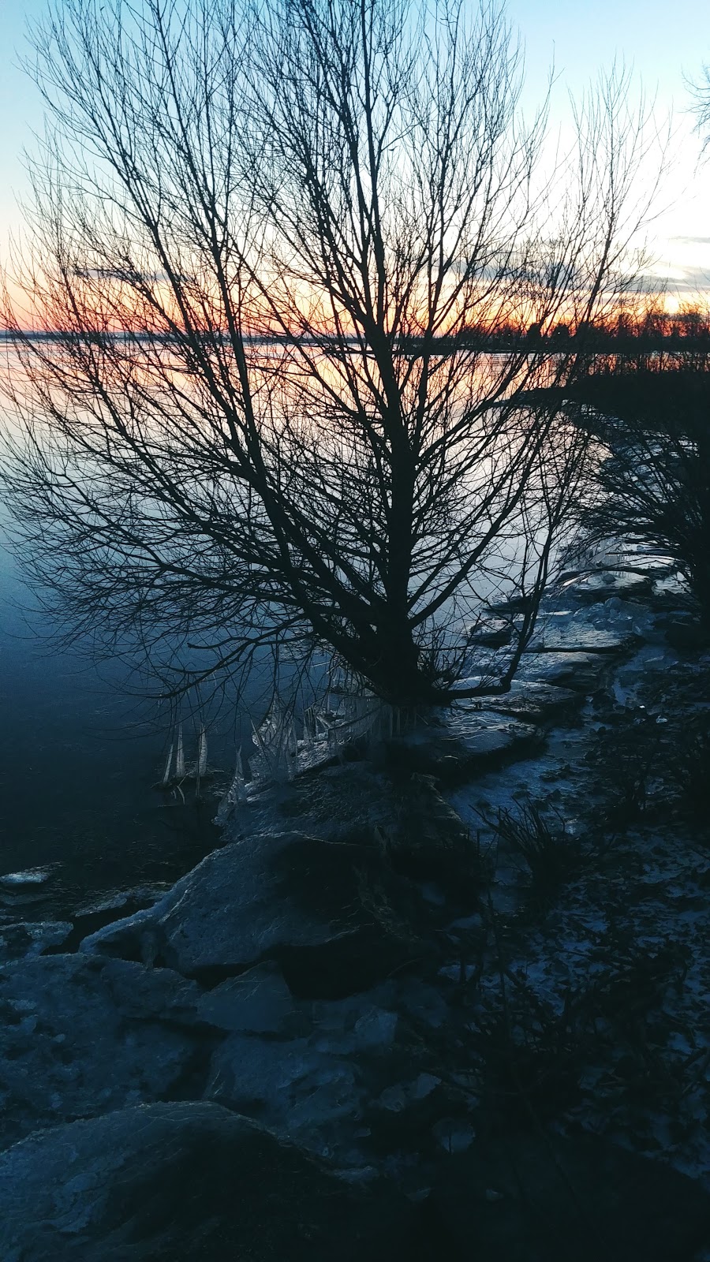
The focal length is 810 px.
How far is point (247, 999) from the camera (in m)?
2.842
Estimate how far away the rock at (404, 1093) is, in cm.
234.6
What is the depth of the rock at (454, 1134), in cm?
217.8
